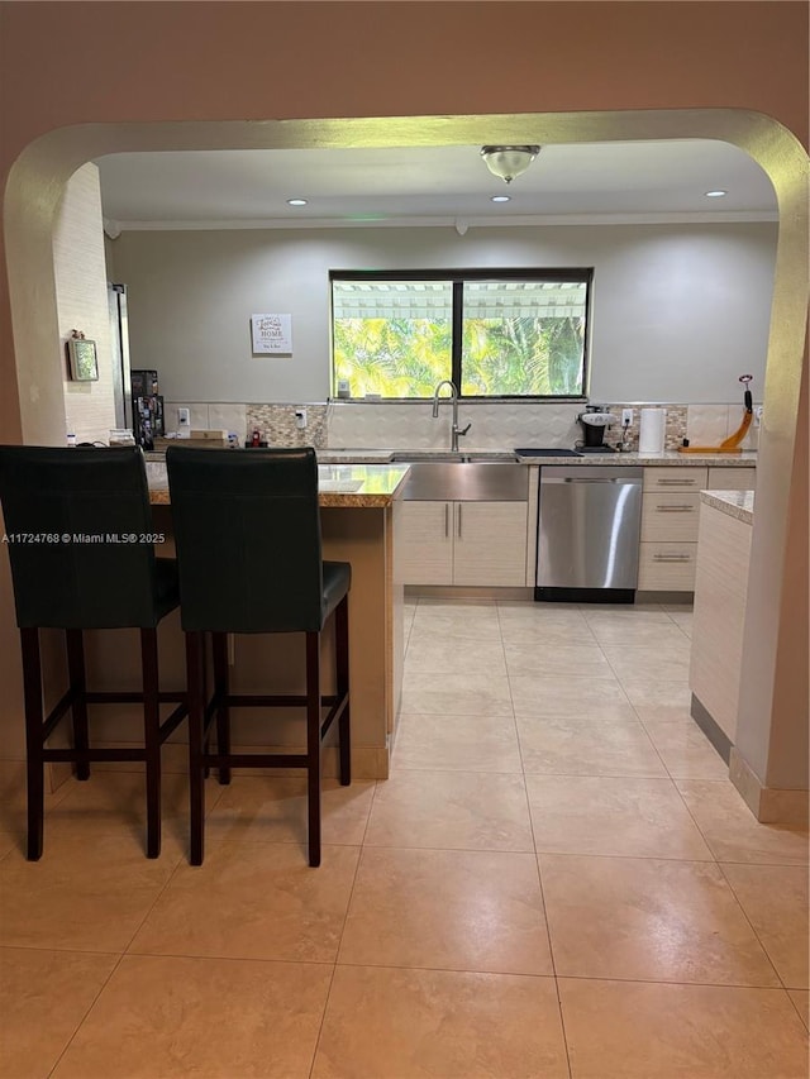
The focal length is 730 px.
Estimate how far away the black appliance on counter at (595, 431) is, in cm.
483.2
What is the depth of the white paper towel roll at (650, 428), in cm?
477.0
